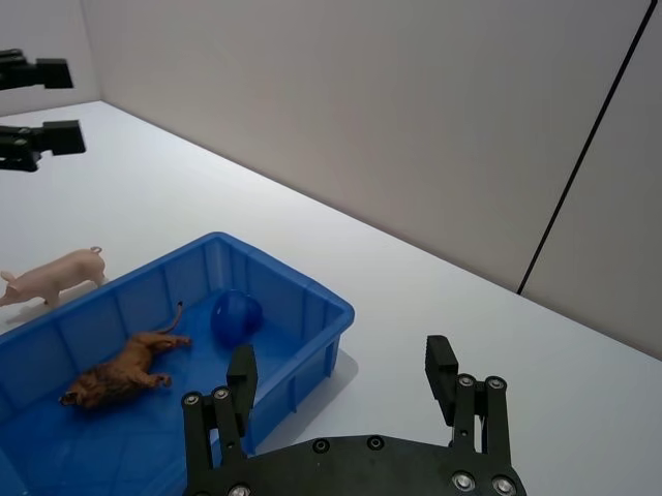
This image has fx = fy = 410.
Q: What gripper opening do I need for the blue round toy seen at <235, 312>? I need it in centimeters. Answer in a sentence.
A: A gripper closing on the blue round toy seen at <235, 312> needs an opening of about 5.0 cm.
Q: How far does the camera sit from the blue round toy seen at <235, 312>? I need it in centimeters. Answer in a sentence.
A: The estimated depth of the blue round toy seen at <235, 312> from the camera is 37.7 cm.
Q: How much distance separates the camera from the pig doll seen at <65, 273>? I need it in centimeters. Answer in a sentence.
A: In camera coordinates, the pig doll seen at <65, 273> has a depth of 38.6 cm.
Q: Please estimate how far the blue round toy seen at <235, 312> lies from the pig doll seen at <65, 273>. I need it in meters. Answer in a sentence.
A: Going straight from the blue round toy seen at <235, 312> to the pig doll seen at <65, 273> covers 0.169 m.
